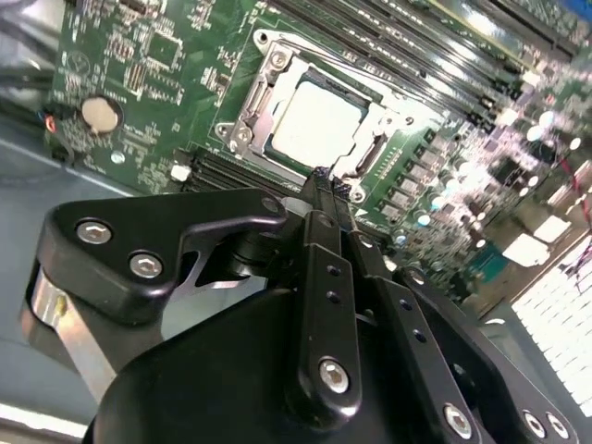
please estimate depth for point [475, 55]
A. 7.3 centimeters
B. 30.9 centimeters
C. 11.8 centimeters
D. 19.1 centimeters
D

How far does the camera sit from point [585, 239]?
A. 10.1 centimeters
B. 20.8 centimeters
B

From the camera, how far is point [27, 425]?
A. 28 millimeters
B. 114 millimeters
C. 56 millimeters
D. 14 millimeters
B

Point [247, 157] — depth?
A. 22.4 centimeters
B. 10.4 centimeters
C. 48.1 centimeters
A

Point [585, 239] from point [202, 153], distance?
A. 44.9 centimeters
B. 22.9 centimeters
B

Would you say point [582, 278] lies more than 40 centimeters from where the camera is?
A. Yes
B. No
B

